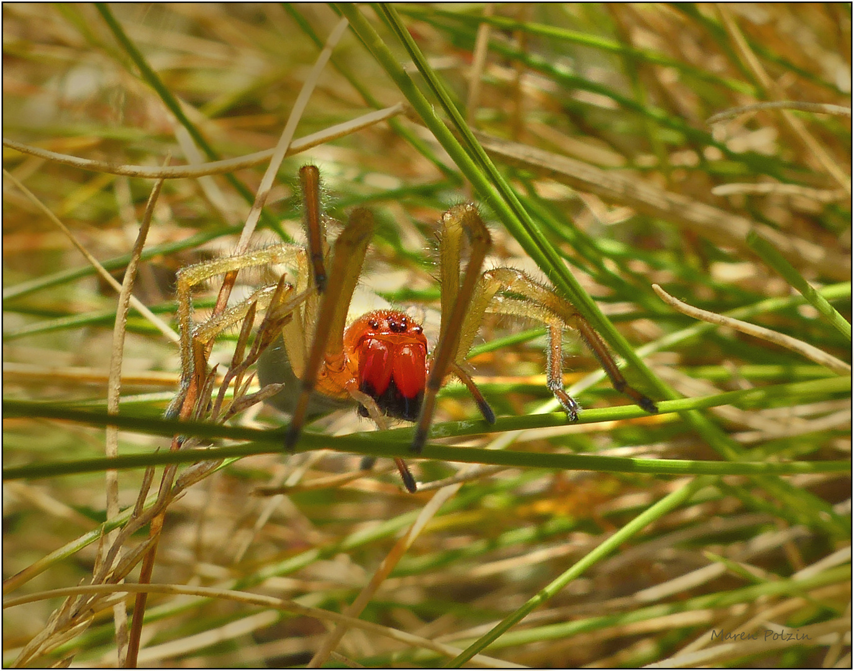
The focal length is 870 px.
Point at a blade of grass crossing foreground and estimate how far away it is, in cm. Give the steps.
Location: (587, 563)
Edge pixels: (451, 666), (710, 476)
Span in pixels = sqrt((710 - 451)^2 + (666 - 476)^2) = 321 px
Real span: about 1.6 cm
Depth = focal length * real span / span in pixels = 870 * 1.6 / 321 = 4.3 cm
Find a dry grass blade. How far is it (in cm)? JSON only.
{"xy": [758, 332], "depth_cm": 4.0}
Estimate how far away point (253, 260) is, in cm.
4.7
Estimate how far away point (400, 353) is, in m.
0.05
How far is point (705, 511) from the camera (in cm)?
6.2
